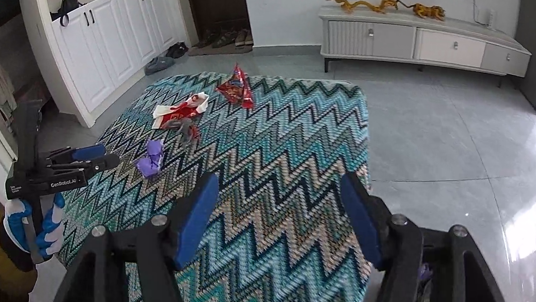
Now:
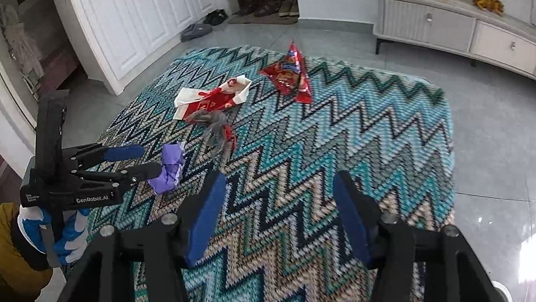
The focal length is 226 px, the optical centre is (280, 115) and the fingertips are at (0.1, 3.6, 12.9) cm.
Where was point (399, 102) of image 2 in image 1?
[320, 99]
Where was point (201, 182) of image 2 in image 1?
[177, 166]
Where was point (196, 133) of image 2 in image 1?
[170, 136]
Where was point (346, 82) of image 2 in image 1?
[279, 91]
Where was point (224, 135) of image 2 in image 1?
[191, 133]
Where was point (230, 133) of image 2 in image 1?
[195, 132]
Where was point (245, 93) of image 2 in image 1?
[205, 105]
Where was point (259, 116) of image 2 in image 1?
[216, 120]
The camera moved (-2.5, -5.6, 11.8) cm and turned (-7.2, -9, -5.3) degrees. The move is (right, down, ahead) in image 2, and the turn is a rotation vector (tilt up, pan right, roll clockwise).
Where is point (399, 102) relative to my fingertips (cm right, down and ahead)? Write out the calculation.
Same point in image 1: (320, 99)
Lens distortion: too large to triangulate
Depth by eye ≈ 30.5 cm
Right of the camera ≈ 17.9 cm
Down from the camera ≈ -1.9 cm
Offset = (right, down, depth) − fingertips = (17.9, -1.9, 30.5) − (0.1, 3.6, 12.9) = (17.8, -5.5, 17.6) cm
Between the fingers? no
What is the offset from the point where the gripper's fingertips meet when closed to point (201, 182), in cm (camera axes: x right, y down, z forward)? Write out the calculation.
Same point in image 1: (177, 166)
Lens distortion: large, but it has little effect on this depth
With the camera's turn undone = (177, 166) rotated by (7.2, 9, 5.3) degrees = (216, 127)
Parallax in y = 127 − 182 = -55 px
Pixels from centre = 127 − 115 = 12 px
Depth = (focal length × move down − pixels from centre × move ahead) ÷ parallax = (226 × (-5.6) − 12 × 11.8) ÷ (-55) = (-1265.6 − 141.6) ÷ (-55) = -1407.2 ÷ (-55) = 25.6 cm
Right of the camera ≈ -9.6 cm
Down from the camera ≈ 8.2 cm
Offset = (right, down, depth) − fingertips = (-9.6, 8.2, 25.6) − (0.1, 3.6, 12.9) = (-9.7, 4.6, 12.7) cm
Between the fingers? no
